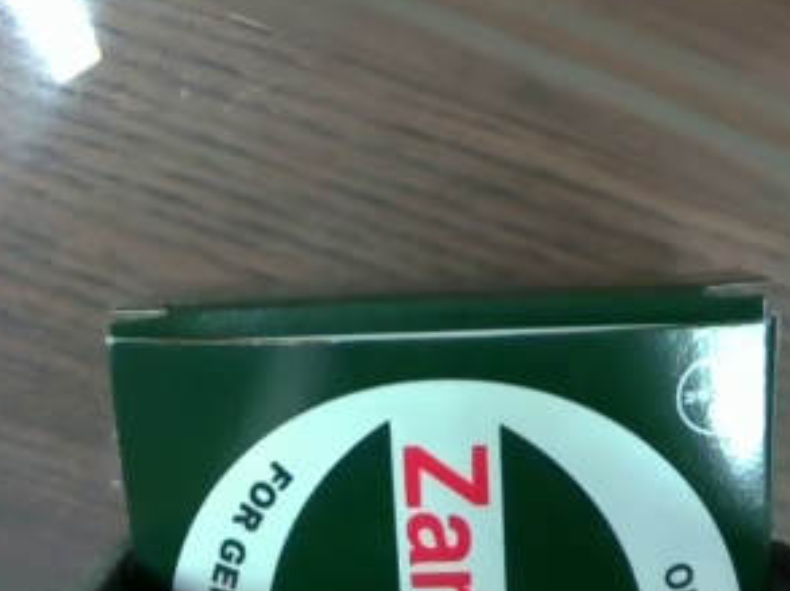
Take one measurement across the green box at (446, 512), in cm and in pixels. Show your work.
Physical span ≈ 5.9 cm
Endpoints: (130, 512), (767, 512)
Span in pixels = 767 − 130 = 637 px
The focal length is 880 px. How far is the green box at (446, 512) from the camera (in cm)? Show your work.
Depth = focal length × physical span ÷ span in pixels = 880 × 5.9 ÷ 637 = 8.2 cm
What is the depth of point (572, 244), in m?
0.108
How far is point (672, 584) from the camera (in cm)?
8.1
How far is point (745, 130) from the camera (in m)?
0.105
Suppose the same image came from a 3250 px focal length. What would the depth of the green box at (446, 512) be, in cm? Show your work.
Depth = focal length × physical span ÷ span in pixels = 3250 × 5.9 ÷ 637 = 30.1 cm
